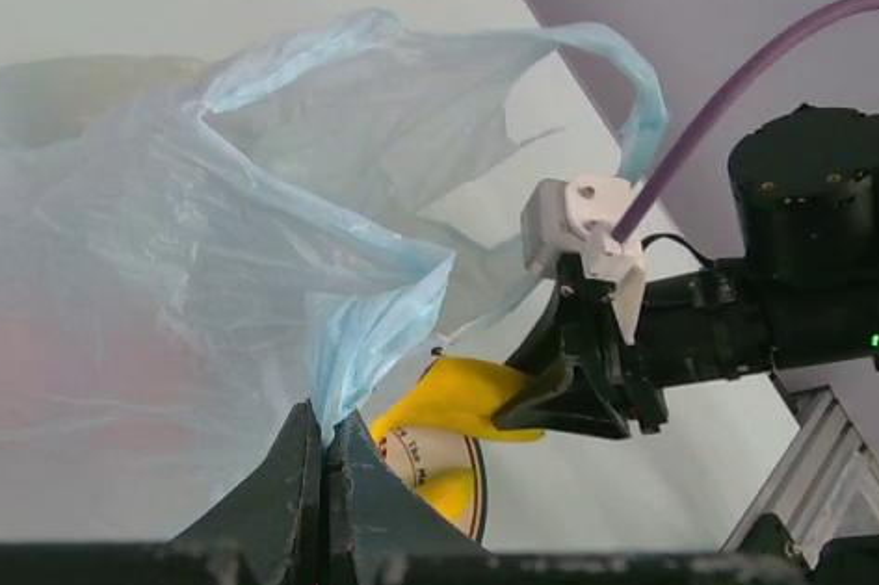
The plastic bag seen at x=19, y=338 lies roughly 11 inches from the fingertips.
